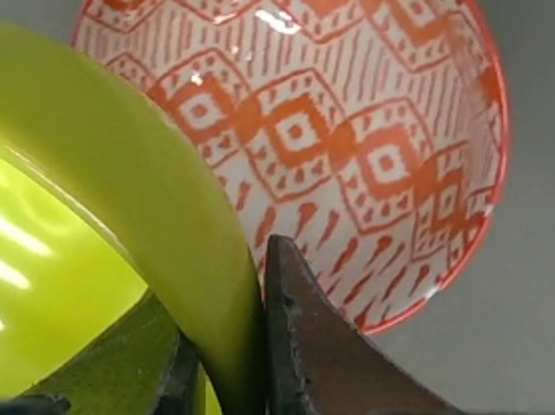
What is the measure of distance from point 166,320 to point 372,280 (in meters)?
0.10

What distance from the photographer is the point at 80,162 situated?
3.71 inches

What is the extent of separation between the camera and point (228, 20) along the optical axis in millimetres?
192

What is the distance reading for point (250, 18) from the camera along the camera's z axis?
0.19 m

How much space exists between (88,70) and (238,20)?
86mm

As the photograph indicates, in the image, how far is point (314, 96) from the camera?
0.19 m

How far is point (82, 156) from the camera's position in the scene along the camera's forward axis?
0.314 feet

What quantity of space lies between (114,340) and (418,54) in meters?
0.11

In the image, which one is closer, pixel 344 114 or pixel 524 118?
pixel 344 114

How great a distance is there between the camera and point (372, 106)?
0.19 metres

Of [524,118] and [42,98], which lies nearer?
[42,98]

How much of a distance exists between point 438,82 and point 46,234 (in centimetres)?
9.3

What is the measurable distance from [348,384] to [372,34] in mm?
116

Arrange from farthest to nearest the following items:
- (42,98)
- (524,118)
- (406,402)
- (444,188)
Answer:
(524,118)
(444,188)
(42,98)
(406,402)

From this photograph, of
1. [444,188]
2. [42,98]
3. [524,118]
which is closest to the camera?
[42,98]

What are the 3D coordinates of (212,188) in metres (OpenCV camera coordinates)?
(-0.010, -0.003, 0.117)

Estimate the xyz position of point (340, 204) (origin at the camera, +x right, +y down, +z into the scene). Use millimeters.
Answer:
(16, -1, 198)

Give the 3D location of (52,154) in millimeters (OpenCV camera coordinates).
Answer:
(-27, -6, 92)

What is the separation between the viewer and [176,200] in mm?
106

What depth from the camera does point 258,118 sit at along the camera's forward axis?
0.20 metres

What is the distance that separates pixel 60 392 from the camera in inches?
3.14

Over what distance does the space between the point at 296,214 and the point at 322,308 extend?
0.10m

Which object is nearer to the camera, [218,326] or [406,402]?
[406,402]
